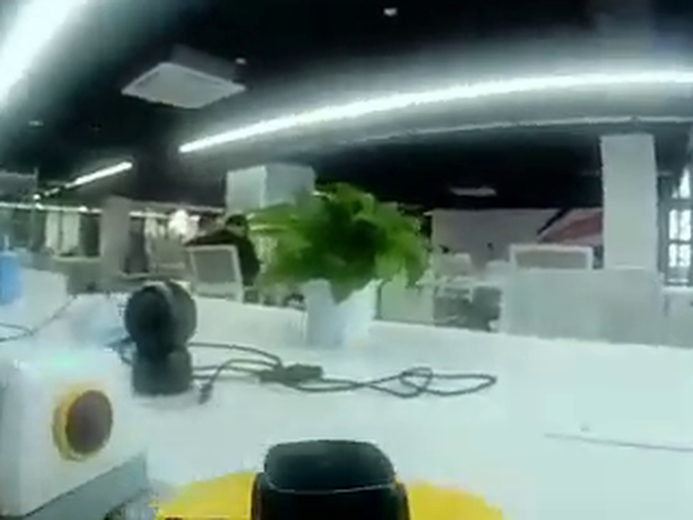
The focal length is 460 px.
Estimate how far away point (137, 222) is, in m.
5.012
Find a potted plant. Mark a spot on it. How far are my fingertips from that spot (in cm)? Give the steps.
Where the fingertips would meet: pixel (388, 449), depth ≈ 12.8 cm
Potted plant: pixel (341, 241), depth ≈ 84.8 cm
Forward = object depth - fingertip depth = 84.8 - 12.8 = 72.0 cm
Right of the fingertips ≈ -2.8 cm
Down from the fingertips ≈ -9.3 cm
Distance = √(forward² + right² + down²) = √(72.0² + (-2.8)² + (-9.3)²) = 72.7 cm
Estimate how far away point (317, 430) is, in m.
0.452
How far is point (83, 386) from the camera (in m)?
0.139
